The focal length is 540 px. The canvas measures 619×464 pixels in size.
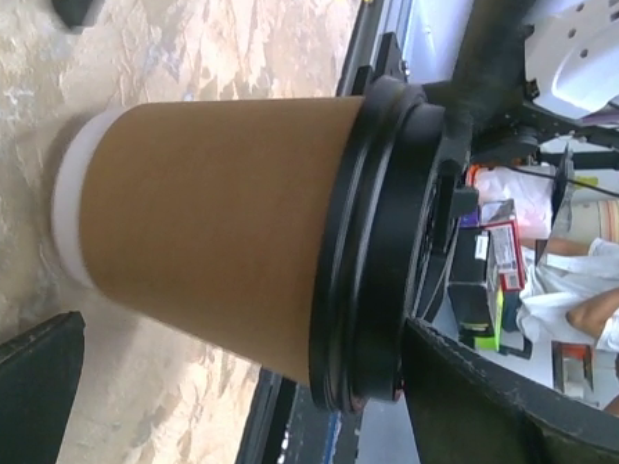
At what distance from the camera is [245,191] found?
12.6 centimetres

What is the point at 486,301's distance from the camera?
768mm

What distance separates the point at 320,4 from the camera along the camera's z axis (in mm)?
384

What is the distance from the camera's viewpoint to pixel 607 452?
6.5 centimetres

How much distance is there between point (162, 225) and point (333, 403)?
0.198 feet

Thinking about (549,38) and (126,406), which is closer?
(126,406)

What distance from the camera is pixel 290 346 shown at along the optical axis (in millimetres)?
124

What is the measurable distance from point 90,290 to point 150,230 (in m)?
0.051

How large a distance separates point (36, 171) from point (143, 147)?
0.037 m

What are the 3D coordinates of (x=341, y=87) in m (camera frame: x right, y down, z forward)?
(0.024, -0.112, 0.426)

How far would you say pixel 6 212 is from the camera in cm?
14.4

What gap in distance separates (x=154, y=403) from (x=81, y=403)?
38mm

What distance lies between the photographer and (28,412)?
108mm

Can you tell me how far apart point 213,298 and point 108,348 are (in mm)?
71

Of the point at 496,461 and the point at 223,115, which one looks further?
the point at 223,115

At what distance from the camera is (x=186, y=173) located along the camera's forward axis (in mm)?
134

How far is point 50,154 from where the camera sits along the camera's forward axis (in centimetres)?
15.9

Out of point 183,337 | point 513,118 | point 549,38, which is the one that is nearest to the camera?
point 183,337

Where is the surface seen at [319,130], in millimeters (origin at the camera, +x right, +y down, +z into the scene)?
(2, -24, 128)

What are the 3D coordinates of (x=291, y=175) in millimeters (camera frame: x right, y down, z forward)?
(-4, -13, 123)

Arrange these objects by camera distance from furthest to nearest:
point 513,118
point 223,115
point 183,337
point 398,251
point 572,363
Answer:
point 572,363, point 513,118, point 183,337, point 223,115, point 398,251

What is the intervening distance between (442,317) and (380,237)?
25.52 inches

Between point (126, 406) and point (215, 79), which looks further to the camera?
point (215, 79)
